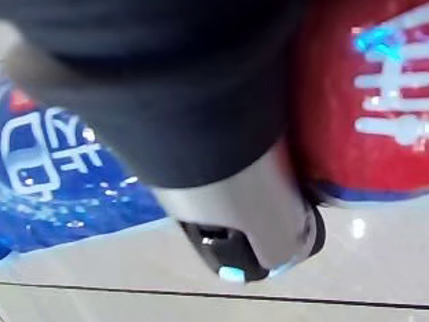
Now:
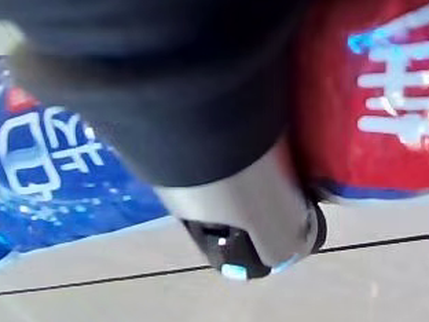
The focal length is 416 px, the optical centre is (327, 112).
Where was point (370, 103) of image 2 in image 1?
moved
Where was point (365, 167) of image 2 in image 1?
moved
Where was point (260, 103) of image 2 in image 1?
on the gripper
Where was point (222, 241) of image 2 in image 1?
on the gripper
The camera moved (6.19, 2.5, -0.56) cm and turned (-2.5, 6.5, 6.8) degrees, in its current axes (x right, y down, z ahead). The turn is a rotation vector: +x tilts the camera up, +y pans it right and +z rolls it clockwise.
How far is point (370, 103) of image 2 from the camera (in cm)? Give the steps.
Match in image 1: it moved, so can't triangulate
Depth by eye ≈ 7.2 cm
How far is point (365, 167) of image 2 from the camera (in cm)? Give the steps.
Match in image 1: it moved, so can't triangulate
Depth by eye ≈ 7.7 cm
